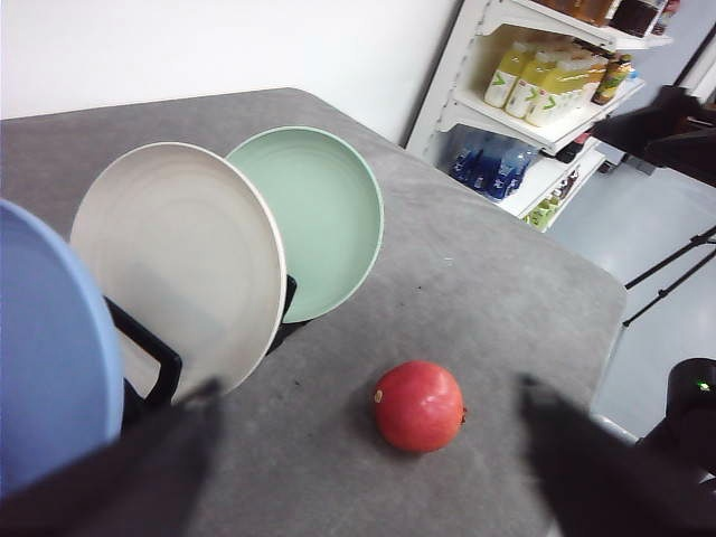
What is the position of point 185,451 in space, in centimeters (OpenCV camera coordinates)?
(-3.7, 3.6, 10.1)

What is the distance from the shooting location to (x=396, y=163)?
981 mm

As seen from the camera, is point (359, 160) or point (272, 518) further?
point (359, 160)

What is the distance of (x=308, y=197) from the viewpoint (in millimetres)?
547

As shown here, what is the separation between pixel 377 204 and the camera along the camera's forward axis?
49.8 cm

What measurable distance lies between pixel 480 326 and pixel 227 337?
36.0 cm

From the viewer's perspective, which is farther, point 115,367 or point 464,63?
point 464,63

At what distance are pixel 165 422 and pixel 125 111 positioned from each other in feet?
2.658

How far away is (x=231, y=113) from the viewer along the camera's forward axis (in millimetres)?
909

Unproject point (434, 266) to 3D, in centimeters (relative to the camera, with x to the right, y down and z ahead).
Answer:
(9.0, -0.1, 73.5)

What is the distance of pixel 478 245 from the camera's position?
828 millimetres

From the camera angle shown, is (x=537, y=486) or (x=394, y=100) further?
(x=394, y=100)

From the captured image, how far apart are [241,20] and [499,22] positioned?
85.3 cm

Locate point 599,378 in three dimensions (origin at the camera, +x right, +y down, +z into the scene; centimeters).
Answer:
(29.0, 14.2, 65.4)

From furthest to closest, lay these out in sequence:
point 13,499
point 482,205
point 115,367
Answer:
point 482,205 > point 115,367 > point 13,499

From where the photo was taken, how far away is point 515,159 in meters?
1.764

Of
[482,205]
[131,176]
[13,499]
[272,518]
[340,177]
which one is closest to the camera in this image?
[13,499]

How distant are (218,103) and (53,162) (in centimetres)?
36.2

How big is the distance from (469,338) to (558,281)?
270 millimetres

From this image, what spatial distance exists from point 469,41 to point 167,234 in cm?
132.5

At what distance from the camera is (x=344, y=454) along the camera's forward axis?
1.450ft

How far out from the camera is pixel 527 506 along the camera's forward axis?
0.465 m

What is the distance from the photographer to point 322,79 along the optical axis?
3.913ft
